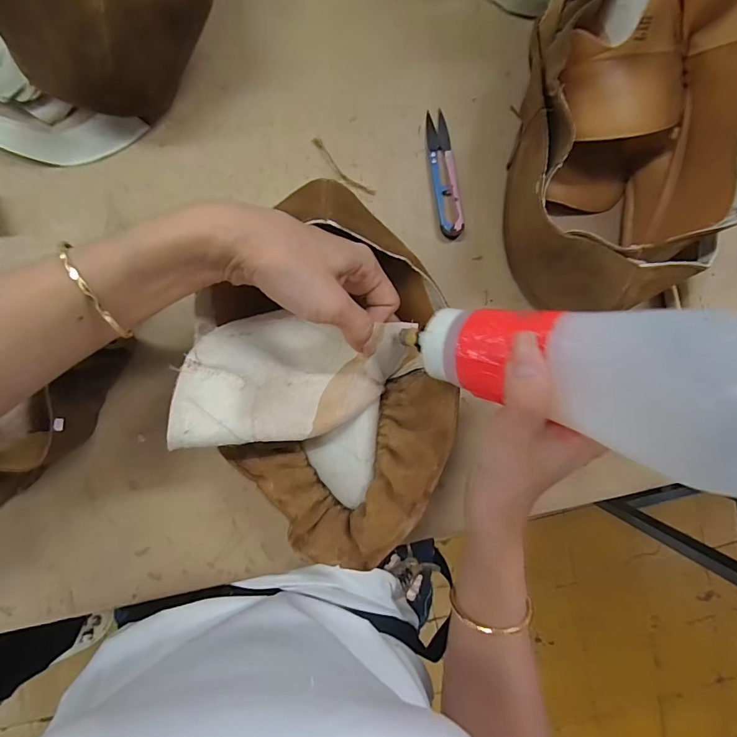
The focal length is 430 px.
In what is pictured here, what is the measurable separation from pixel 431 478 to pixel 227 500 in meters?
0.164

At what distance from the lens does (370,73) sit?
0.335 m

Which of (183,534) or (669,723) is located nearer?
(183,534)

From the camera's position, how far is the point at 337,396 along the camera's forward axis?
28.9 cm

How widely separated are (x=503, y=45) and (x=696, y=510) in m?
1.282

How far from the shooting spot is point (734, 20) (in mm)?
260

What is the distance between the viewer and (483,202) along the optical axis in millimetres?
349

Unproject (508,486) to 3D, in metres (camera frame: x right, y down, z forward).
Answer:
(0.077, 0.065, 0.236)

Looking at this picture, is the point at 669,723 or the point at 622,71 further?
the point at 669,723

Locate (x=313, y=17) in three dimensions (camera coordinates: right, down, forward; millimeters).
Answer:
(-42, -265, 325)

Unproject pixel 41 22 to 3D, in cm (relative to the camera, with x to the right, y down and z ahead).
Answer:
(-18.1, -19.2, 23.8)

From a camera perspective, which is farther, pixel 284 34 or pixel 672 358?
pixel 284 34

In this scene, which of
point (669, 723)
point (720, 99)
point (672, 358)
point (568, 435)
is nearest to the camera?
point (672, 358)

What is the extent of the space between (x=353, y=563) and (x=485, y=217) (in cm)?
28.5

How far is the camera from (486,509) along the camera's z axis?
9.89 inches

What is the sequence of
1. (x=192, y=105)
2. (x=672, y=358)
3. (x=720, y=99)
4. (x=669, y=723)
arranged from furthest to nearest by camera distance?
(x=669, y=723)
(x=192, y=105)
(x=720, y=99)
(x=672, y=358)

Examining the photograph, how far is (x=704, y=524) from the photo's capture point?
1.147 metres

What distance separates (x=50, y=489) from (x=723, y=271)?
54.4 cm

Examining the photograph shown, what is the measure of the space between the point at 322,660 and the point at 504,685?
12.7cm

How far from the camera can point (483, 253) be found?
354 mm

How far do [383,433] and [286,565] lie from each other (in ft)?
0.464

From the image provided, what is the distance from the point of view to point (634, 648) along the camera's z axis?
1186mm

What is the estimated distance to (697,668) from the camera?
123.9cm
